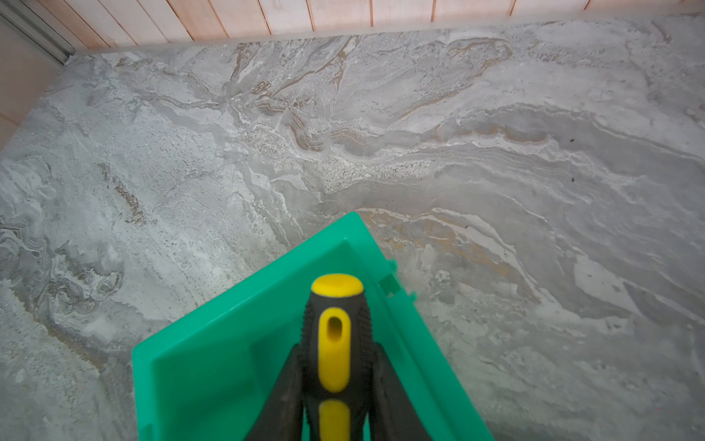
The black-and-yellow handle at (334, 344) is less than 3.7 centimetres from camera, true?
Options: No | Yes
No
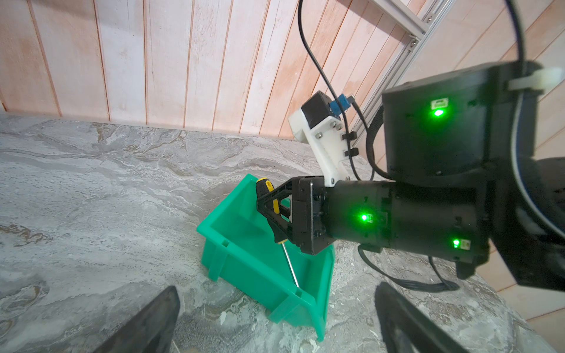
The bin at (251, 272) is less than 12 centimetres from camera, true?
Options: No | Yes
No
